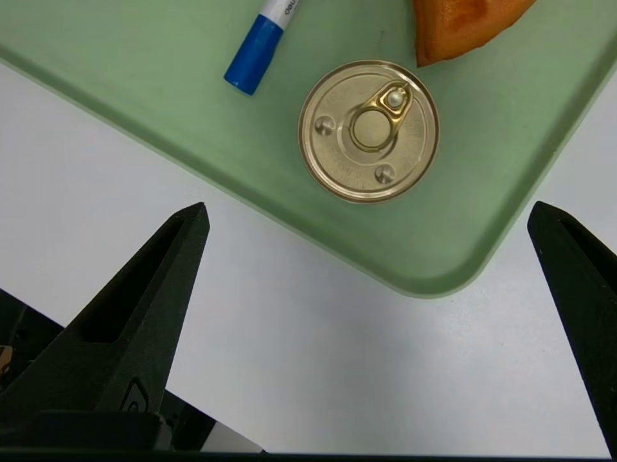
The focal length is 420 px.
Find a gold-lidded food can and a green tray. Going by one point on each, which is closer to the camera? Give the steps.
Gold-lidded food can: at (369, 124), depth ~ 19.6 cm
Green tray: at (132, 56), depth ~ 24.1 cm
Compare the depths: 19.6 < 24.1
Closer to the camera: gold-lidded food can
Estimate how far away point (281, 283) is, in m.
0.252
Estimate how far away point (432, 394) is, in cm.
25.0
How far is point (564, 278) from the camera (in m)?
0.097
